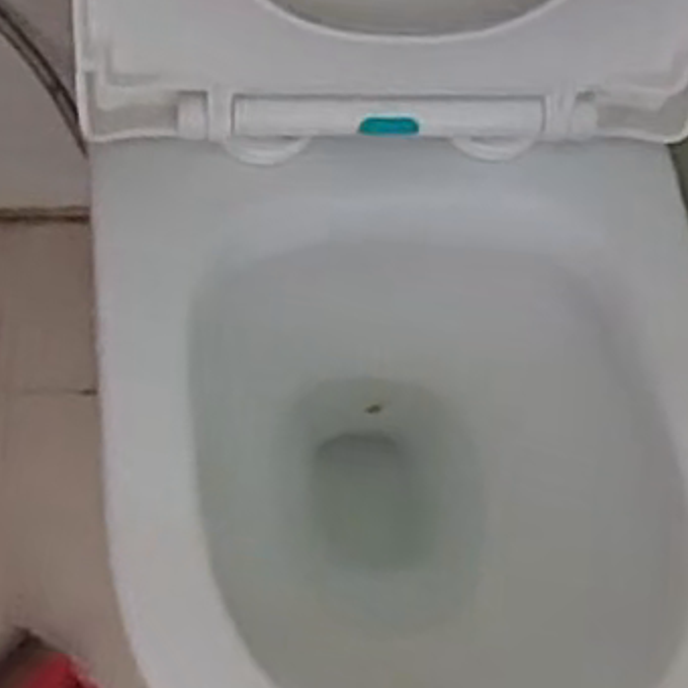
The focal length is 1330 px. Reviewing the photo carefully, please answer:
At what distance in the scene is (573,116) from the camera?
749 millimetres

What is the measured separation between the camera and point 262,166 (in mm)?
742

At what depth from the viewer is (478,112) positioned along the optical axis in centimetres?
74.4

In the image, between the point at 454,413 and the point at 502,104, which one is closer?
the point at 502,104

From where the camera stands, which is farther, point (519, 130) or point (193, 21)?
point (519, 130)

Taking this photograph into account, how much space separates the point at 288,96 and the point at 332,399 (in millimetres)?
237

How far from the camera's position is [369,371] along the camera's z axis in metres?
0.88

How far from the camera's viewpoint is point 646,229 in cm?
75.3

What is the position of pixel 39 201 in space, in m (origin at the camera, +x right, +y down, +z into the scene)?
(-0.265, -0.124, 1.141)

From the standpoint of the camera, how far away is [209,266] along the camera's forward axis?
74.2 centimetres

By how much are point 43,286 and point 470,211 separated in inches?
19.42

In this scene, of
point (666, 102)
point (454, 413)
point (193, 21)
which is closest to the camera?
point (193, 21)

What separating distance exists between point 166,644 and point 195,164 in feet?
0.86

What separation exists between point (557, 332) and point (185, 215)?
250mm

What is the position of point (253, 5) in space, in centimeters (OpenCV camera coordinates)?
(-4.6, -17.4, 67.2)

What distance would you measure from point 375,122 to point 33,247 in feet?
1.66

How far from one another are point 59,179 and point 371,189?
1.481 feet

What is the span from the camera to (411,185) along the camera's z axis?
0.76 m

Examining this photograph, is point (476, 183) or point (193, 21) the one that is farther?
point (476, 183)

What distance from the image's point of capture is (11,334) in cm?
109.2

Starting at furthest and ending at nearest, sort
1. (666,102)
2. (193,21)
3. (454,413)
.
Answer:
(454,413)
(666,102)
(193,21)

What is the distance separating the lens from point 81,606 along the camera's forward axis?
3.284 feet

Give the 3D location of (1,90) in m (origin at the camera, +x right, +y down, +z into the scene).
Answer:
(-0.271, -0.200, 1.027)
